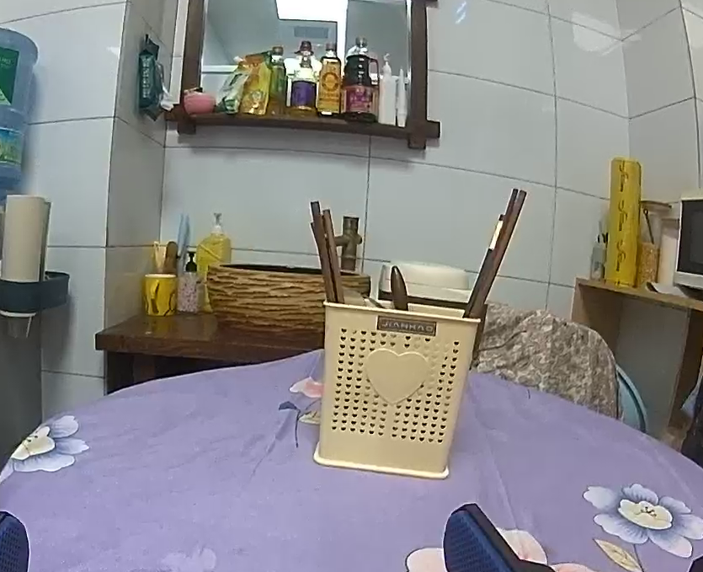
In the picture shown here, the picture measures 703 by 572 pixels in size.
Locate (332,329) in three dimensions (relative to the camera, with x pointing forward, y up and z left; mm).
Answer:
(459, -39, 17)

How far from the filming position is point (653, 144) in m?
1.388

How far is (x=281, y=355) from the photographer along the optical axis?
1003 mm

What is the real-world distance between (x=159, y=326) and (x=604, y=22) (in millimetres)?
1740

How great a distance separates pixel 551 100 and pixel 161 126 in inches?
46.72

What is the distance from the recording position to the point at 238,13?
1408mm

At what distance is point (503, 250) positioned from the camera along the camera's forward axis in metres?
0.459

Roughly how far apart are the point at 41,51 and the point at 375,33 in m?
0.939

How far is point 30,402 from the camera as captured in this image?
3.231ft

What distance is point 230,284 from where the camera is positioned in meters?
1.064

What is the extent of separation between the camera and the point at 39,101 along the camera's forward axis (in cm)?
99.0

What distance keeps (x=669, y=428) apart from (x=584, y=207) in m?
0.706

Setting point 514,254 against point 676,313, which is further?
point 514,254

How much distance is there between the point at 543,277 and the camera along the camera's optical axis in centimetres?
153.4

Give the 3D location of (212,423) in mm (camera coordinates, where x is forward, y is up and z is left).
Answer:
(533, -148, 149)

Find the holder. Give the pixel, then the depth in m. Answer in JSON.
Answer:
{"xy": [391, 390], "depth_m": 0.460}

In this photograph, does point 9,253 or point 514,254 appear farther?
point 514,254

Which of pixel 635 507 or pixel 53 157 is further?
pixel 53 157
